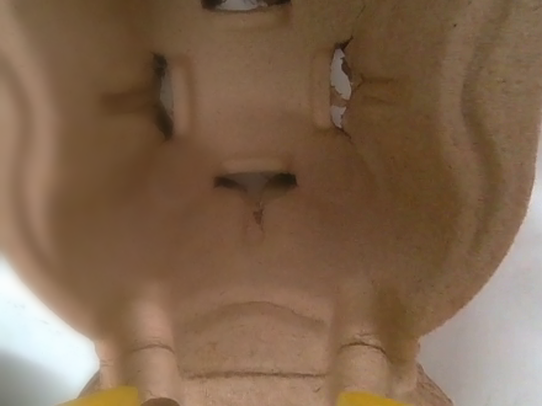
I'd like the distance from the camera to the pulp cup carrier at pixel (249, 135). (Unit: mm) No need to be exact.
About 127 millimetres
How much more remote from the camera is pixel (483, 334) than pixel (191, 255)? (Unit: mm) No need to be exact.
About 52 millimetres
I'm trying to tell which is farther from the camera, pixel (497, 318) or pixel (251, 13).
Pixel (497, 318)
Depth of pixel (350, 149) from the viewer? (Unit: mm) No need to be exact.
About 126 millimetres
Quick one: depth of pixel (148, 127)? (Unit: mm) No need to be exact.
About 115 millimetres
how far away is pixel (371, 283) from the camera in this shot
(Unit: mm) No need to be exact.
About 102 millimetres
